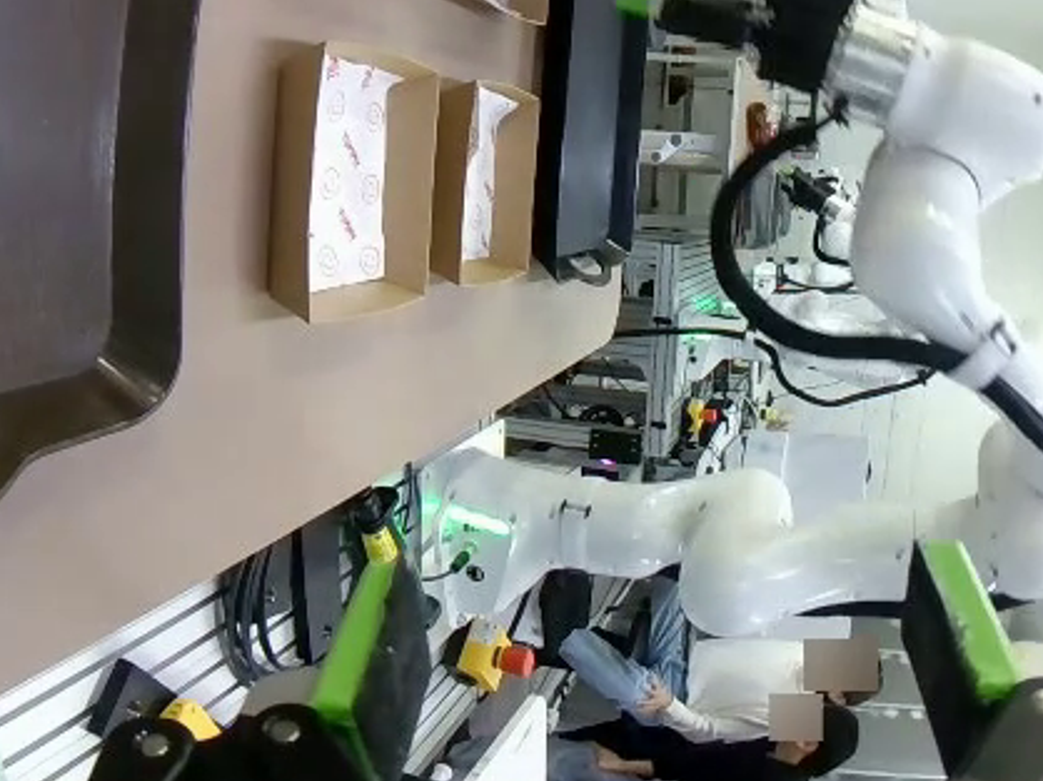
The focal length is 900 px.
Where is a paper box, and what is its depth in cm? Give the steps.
Position in the image: (360, 108)
Endpoints: (344, 317), (362, 46)
Span in pixels = sqrt((362 - 344)^2 + (317 - 46)^2) = 272 px
Physical span: about 15.7 cm
Distance from the camera = focal length * physical span / span in pixels = 900 * 15.7 / 272 = 51.9 cm
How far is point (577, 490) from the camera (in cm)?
103.5
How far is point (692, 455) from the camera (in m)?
2.625
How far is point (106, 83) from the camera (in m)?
0.309
